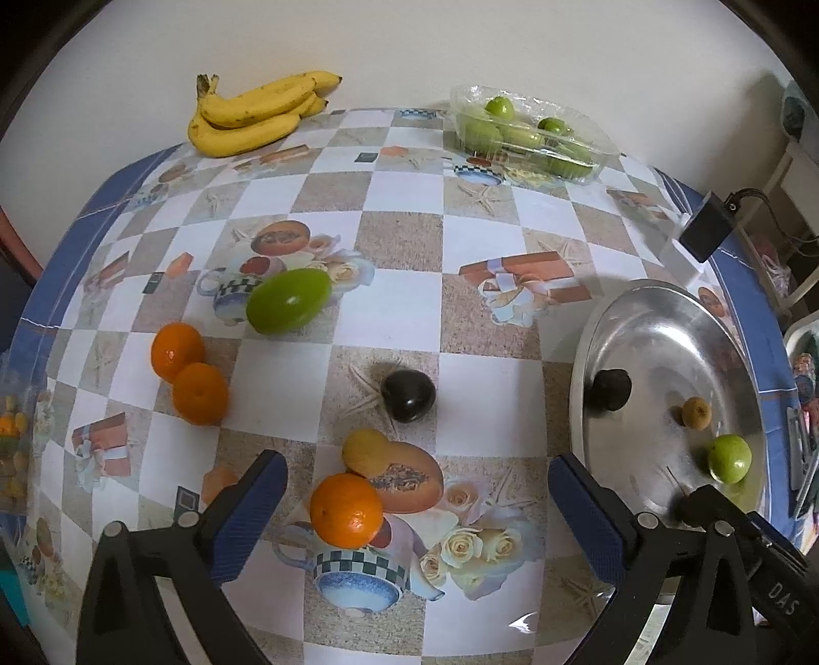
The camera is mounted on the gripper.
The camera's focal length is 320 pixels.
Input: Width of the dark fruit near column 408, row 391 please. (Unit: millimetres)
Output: 26 mm
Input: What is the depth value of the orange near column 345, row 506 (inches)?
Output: 4.9 in
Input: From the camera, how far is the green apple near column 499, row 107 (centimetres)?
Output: 27.6 cm
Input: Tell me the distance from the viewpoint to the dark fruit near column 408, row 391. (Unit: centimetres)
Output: 15.6 cm
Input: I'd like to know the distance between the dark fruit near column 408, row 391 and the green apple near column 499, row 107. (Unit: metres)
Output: 0.356 m
